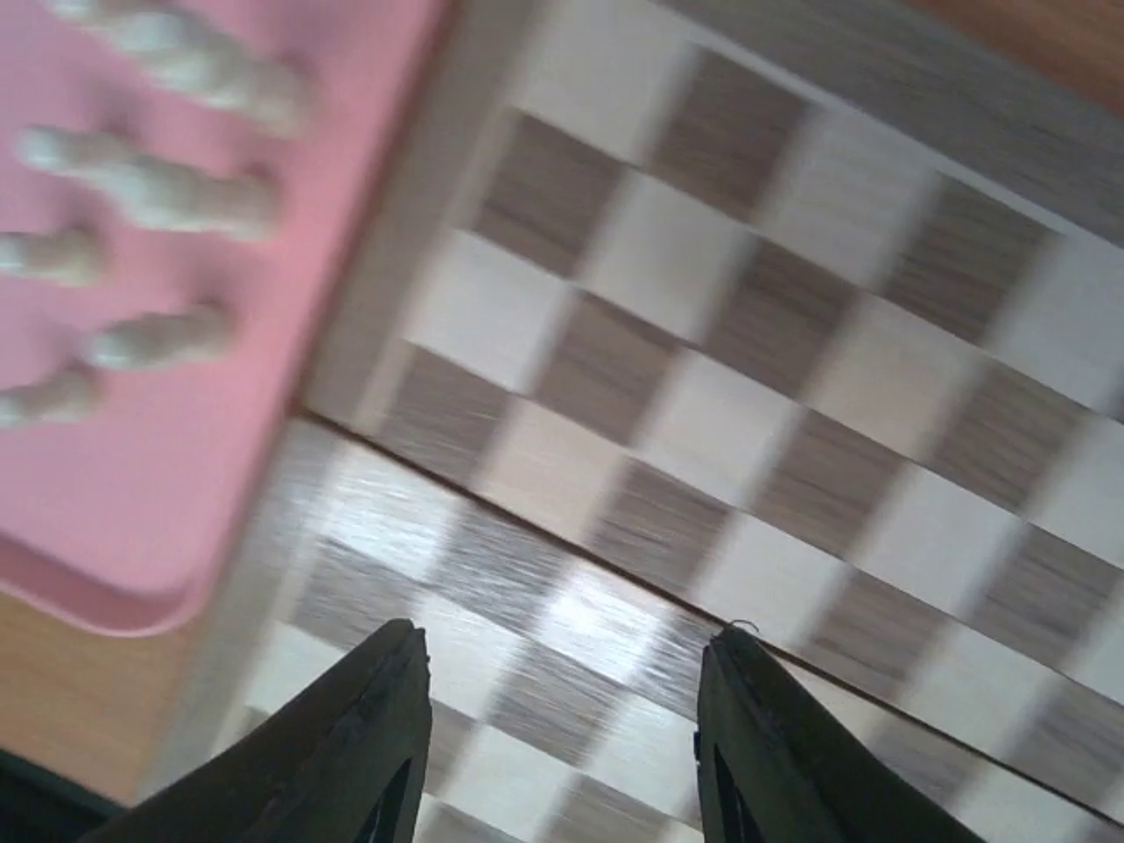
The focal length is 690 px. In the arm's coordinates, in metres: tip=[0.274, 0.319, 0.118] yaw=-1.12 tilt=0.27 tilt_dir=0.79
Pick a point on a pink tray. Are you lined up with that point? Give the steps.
Pink tray: pixel (123, 501)
Going straight down, the gripper lands at: (602, 495)
Gap right in the picture: about -0.149 m
Gap up in the picture: about -0.014 m
Picture right, in the arm's axes = (cos(yaw), sin(yaw)) = (cos(-1.12), sin(-1.12)) = (0.436, -0.900)
Picture up, in the arm's axes = (-sin(yaw), cos(yaw)) = (0.900, 0.436)
Move = gap right * picture right + gap up * picture up = -0.149 * (0.436, -0.900) + (-0.014) * (0.900, 0.436) = (-0.078, 0.128) m
Target = tip + move = (0.274, 0.319) + (-0.078, 0.128) = (0.196, 0.447) m
Length of the move = sqrt((-0.078)^2 + 0.128^2) = 0.150 m
Lined up (within 0.02 m)? 0.150 >= 0.02, so no
